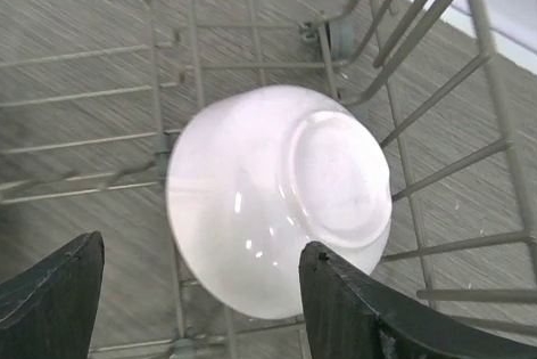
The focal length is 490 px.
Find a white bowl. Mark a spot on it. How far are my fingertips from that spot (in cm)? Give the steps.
Where the fingertips would meet: pixel (198, 249), depth ≈ 14.9 cm
White bowl: pixel (278, 182), depth ≈ 19.3 cm
Ahead = object depth - fingertip depth = 19.3 - 14.9 = 4.4 cm
Right of the fingertips ≈ 3.0 cm
Down from the fingertips ≈ -2.1 cm
Total distance = √(ahead² + right² + down²) = √(4.4² + 3.0² + (-2.1)²) = 5.7 cm
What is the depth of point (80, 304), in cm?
12.6
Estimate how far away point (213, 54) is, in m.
0.321
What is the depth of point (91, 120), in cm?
31.5
